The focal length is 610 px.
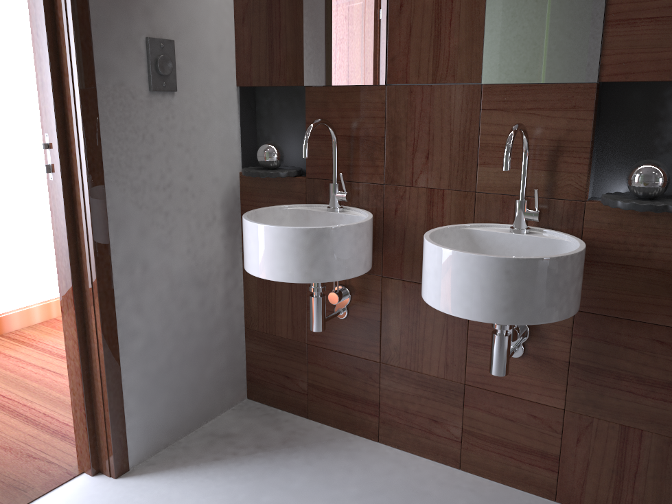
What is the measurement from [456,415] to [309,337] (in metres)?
0.62

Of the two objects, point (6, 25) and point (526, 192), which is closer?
point (526, 192)

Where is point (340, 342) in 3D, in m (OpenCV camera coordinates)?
(0.02, 0.33, 2.24)

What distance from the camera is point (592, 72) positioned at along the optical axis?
5.26 ft

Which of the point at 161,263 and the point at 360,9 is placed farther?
the point at 161,263

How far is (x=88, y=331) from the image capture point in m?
1.93

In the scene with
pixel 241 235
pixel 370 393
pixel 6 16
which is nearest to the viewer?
pixel 370 393

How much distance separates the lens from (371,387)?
7.25ft

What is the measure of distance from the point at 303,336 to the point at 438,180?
2.71 ft

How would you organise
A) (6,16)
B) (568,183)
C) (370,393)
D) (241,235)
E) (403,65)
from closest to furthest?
(568,183) → (403,65) → (370,393) → (241,235) → (6,16)

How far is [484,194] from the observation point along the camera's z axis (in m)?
1.83

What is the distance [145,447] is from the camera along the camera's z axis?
2120 millimetres

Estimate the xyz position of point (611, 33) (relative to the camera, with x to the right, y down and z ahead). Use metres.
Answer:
(0.71, -0.56, 1.56)

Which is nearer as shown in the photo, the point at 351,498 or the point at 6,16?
the point at 351,498

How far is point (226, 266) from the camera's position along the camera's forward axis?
7.72 feet

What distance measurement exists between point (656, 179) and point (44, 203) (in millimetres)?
3050

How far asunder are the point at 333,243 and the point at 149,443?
101cm

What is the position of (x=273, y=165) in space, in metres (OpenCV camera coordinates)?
(-0.23, -0.31, 2.20)

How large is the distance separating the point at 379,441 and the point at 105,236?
120 centimetres

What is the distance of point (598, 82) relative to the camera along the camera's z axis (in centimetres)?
164

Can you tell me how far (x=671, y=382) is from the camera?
1656 millimetres

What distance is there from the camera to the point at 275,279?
180cm

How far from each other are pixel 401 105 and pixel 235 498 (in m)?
1.35
